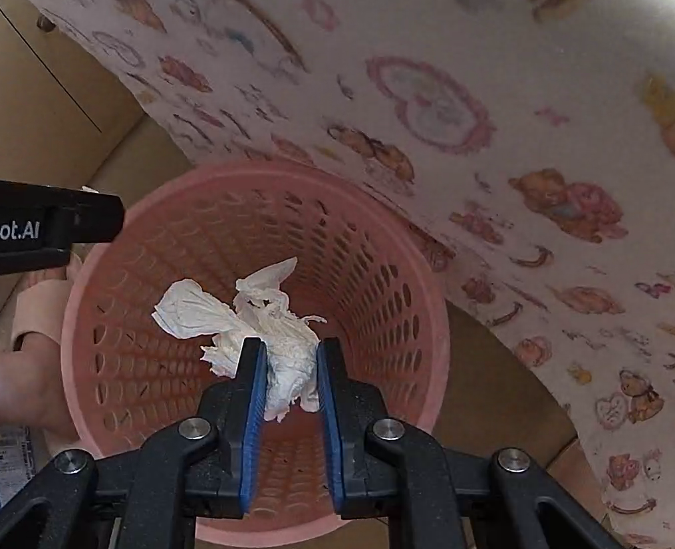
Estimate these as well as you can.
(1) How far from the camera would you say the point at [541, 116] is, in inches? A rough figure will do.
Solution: 3 in.
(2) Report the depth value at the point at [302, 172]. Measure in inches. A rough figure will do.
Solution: 10 in.
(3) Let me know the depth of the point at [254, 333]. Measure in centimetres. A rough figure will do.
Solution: 14 cm.
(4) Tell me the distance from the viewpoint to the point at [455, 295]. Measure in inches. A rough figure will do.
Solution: 11 in.
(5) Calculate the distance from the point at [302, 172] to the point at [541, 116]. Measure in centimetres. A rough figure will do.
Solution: 19 cm.
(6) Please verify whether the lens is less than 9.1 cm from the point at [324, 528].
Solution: No.
